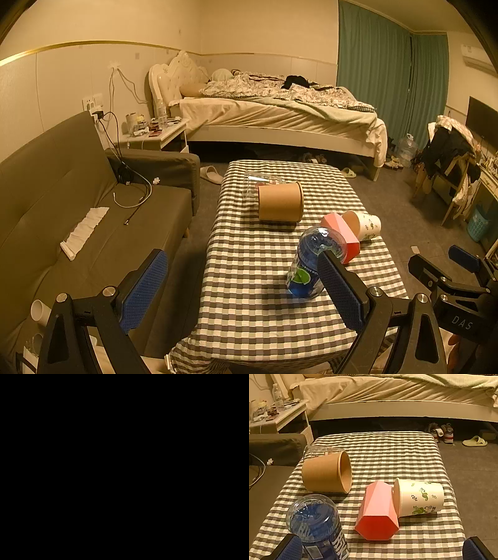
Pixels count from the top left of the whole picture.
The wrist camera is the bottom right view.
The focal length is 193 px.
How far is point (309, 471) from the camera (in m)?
0.36
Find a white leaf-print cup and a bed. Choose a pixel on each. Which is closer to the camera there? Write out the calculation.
White leaf-print cup: at (419, 498), depth: about 31.2 cm
Bed: at (408, 393), depth: about 136.1 cm
Comparison: 31.2 < 136.1
Closer: white leaf-print cup
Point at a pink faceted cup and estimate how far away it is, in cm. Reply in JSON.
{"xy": [379, 512], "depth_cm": 28.3}
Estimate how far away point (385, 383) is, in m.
1.34
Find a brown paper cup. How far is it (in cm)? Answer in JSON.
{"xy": [327, 476], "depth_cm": 35.8}
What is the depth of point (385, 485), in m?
0.35
